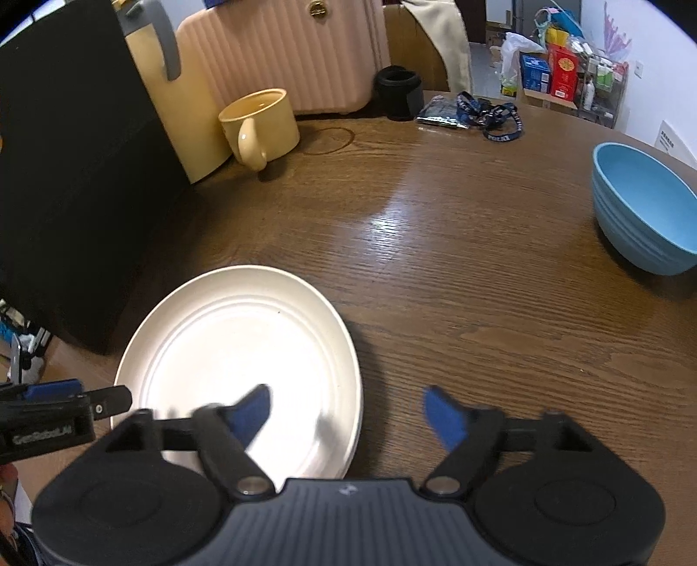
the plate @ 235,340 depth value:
8.5 in
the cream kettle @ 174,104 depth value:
12.1 in
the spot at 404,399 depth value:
8.5 in
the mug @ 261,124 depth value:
13.7 in
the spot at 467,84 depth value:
21.0 in
